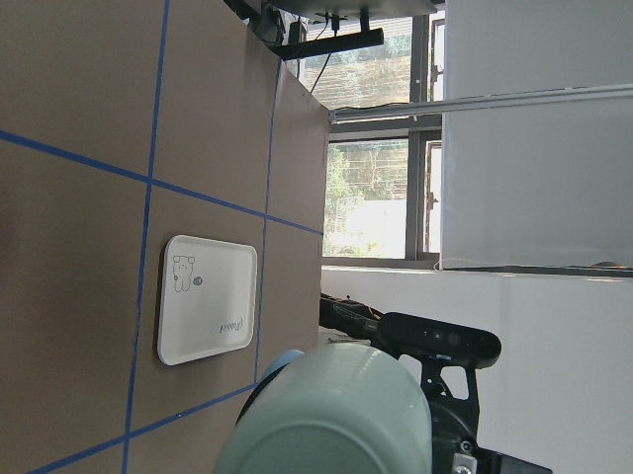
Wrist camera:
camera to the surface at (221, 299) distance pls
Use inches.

Roughly 36.6 inches.

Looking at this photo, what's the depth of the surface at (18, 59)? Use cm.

I'd estimate 52.8 centimetres.

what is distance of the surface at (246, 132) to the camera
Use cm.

100.9 centimetres.

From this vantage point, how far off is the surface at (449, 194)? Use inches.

Depth: 98.7 inches.

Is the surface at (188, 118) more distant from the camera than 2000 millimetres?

no

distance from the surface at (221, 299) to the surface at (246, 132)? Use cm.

The distance is about 36.8 centimetres.

